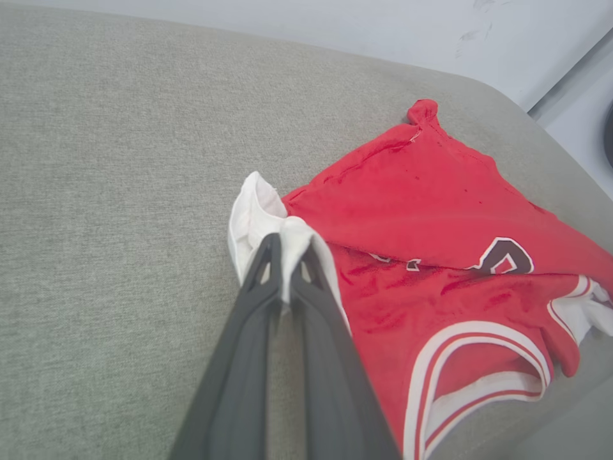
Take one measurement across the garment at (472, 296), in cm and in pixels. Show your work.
Real span ≈ 24.4 cm
Endpoints: (364, 145), (542, 393)
Span in pixels = √((542 - 364)² + (393 - 145)²) = 305 px
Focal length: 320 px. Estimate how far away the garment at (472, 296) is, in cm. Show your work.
Depth = focal length × real span / span in pixels = 320 × 24.4 / 305 = 25.6 cm
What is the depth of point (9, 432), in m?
0.13
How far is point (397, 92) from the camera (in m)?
0.41
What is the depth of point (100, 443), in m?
0.14
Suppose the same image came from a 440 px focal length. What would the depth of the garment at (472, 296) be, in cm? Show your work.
Depth = focal length × real span / span in pixels = 440 × 24.4 / 305 = 35.2 cm
